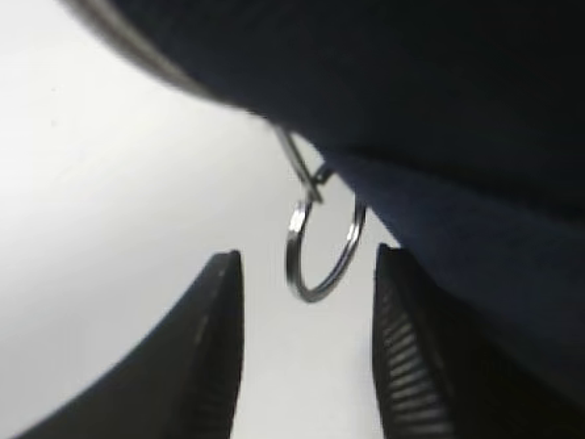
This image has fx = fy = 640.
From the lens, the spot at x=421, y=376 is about 8.4 cm away.
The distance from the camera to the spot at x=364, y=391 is 17.4 cm.
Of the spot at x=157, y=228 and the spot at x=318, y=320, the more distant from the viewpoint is the spot at x=157, y=228.
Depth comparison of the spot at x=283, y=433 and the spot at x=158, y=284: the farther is the spot at x=158, y=284.
